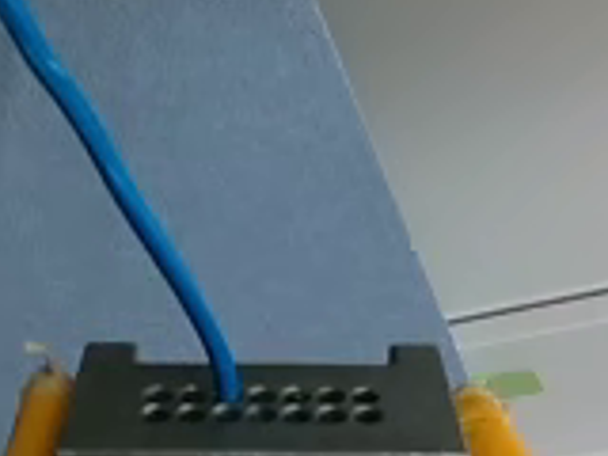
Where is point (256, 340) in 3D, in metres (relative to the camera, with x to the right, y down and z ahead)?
(-0.030, 0.071, 0.721)

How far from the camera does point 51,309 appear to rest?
0.694 m

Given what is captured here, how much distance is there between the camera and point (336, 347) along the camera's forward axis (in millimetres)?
731

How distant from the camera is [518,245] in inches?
30.30

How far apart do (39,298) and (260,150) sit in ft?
0.540

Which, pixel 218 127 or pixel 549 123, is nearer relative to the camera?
pixel 218 127

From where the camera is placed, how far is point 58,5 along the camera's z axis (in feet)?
1.949

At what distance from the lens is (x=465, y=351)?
2.579 ft

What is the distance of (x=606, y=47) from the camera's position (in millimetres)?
767

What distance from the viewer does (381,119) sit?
0.792m

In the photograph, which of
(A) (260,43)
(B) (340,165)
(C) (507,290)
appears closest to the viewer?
(A) (260,43)

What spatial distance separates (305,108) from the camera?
0.647 metres

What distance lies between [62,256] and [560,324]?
0.327 metres

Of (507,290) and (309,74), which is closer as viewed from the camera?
(309,74)

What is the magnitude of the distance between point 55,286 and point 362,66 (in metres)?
0.260

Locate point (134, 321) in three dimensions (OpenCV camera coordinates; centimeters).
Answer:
(-10.5, 5.8, 70.4)

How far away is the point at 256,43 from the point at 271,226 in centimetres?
11.5

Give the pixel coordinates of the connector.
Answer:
[256, 438]
